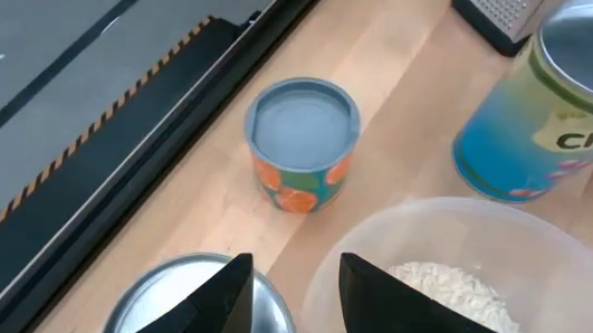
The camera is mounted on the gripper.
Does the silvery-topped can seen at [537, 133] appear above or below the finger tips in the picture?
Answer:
above
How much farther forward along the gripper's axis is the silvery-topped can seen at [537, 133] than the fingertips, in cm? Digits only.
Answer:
8.8
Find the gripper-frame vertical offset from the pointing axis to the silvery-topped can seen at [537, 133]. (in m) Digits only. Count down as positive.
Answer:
-0.027
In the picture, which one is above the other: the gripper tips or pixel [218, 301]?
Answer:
the gripper tips
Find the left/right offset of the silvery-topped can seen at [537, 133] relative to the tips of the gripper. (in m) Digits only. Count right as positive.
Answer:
0.130
